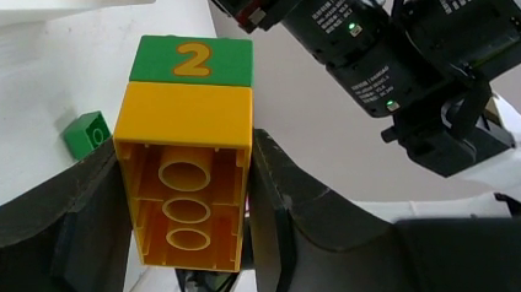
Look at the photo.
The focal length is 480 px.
the depth at the yellow brick at column 183, row 136? -> 0.111 m
Estimate the actual length of the small green brick at column 167, row 59. -> 0.032 m
Camera distance of the small green brick at column 167, row 59? -> 0.131 m
